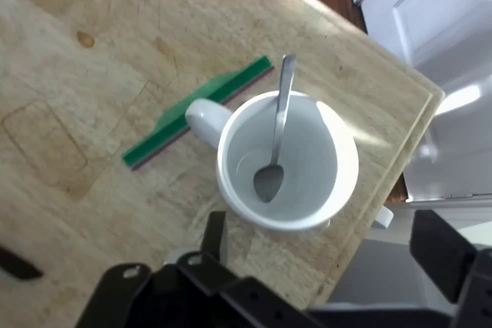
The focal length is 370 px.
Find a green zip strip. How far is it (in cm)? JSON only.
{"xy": [222, 86], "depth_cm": 34.6}
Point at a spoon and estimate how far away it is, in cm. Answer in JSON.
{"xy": [269, 175], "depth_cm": 34.2}
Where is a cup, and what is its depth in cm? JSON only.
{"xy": [318, 153], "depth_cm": 28.8}
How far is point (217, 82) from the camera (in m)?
0.345
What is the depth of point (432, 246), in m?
0.145
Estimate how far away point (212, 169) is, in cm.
33.8
